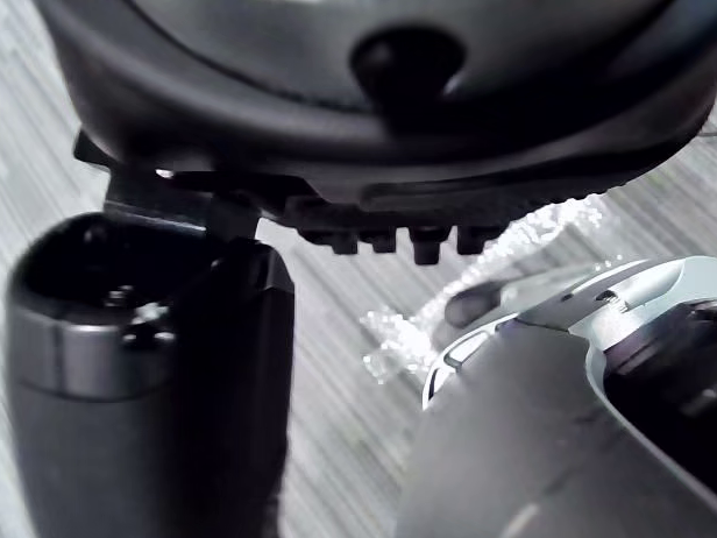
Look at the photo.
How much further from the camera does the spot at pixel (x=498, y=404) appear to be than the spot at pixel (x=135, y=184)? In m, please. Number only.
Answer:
0.06
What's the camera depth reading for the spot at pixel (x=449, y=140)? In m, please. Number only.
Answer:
0.05
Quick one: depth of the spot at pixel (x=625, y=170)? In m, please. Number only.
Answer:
0.06
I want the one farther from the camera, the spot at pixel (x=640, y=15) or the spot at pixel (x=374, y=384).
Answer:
spot at pixel (x=374, y=384)
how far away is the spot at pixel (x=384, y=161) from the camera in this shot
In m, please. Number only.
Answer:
0.05
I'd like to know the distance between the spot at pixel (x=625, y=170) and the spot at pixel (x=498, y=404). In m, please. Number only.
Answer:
0.10
